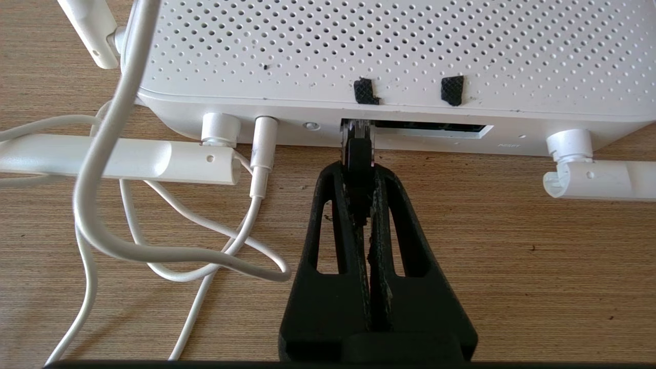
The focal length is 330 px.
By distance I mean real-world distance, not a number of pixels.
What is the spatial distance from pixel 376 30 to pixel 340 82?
0.03 meters

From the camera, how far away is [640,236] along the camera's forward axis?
141mm

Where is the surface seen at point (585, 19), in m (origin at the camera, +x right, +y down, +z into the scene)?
(0.096, -0.063, 0.123)

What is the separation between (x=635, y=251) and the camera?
0.14m

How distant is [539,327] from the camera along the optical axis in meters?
0.14

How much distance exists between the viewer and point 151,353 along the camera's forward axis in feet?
0.43

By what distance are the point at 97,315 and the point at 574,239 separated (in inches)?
7.98

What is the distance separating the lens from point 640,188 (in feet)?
0.38

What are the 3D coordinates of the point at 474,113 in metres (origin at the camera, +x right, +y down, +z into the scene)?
(0.051, -0.026, 0.115)

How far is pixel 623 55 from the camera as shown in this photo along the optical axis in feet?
0.39

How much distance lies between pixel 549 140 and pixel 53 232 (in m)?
0.21

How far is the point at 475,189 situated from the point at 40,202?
7.68 inches

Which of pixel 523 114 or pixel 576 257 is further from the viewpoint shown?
pixel 576 257

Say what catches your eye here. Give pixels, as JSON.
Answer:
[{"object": "ethernet cable", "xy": [356, 158]}]

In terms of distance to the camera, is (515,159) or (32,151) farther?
(515,159)

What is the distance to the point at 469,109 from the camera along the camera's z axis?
11.6 centimetres

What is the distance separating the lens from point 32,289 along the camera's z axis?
138 millimetres
